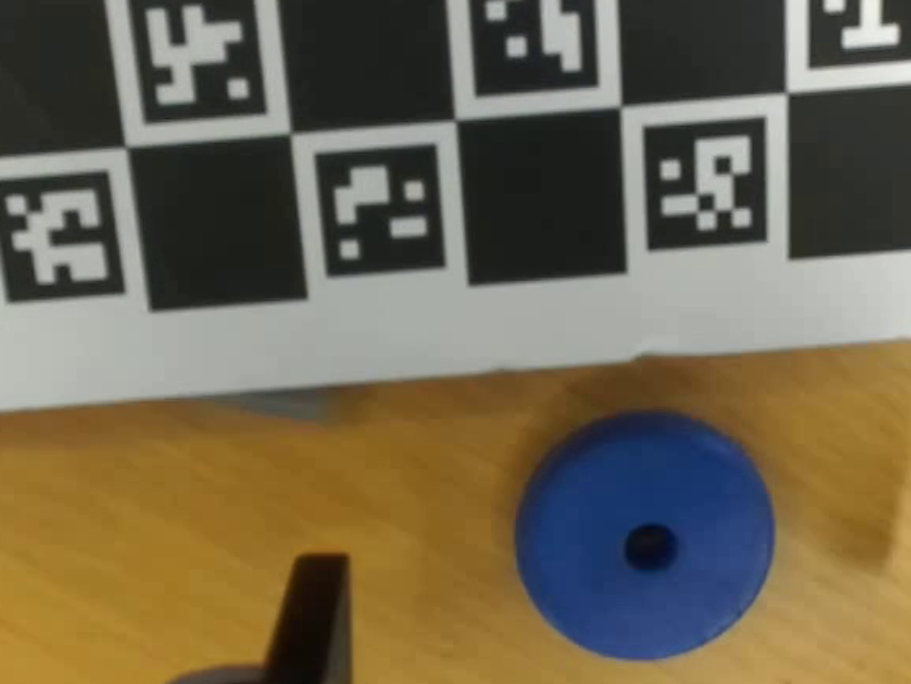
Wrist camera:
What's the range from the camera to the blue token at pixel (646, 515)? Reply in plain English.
The estimated depth of the blue token at pixel (646, 515) from the camera is 16.6 cm.
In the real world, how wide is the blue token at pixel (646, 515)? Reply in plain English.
The blue token at pixel (646, 515) is approximately 3.7 cm in width.
